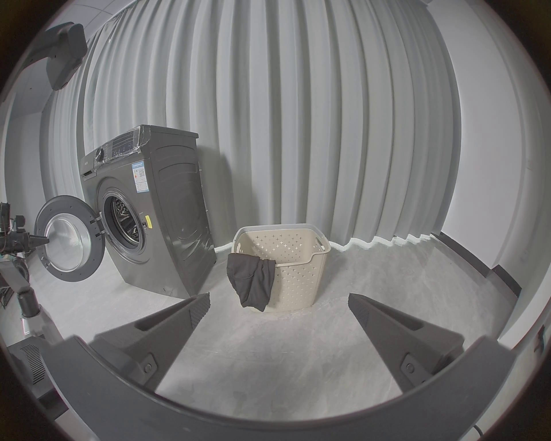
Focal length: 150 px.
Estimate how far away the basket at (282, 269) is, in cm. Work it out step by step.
True size ~ 41.9 cm
Edge pixels: (280, 225), (284, 311)
Apparent size = sqrt((284 - 280)**2 + (311 - 225)**2) = 86 px
Depth = focal length * true size / apparent size = 150 * 41.9 / 86 = 73.1 cm
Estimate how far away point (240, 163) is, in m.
0.92
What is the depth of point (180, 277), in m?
0.60
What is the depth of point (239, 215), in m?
1.04
